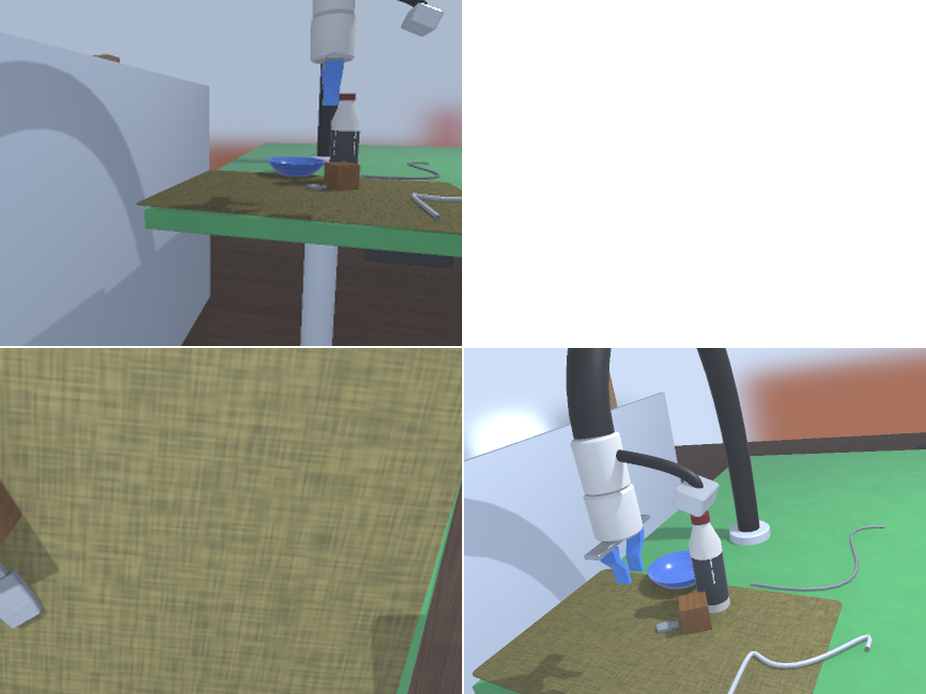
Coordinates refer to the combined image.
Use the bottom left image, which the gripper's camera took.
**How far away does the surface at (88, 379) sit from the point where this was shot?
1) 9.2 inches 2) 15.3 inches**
1

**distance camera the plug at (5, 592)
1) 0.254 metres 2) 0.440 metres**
1

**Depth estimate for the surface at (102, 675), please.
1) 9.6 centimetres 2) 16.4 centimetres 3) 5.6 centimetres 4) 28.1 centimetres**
4

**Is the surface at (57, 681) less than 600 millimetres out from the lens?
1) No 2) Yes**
2

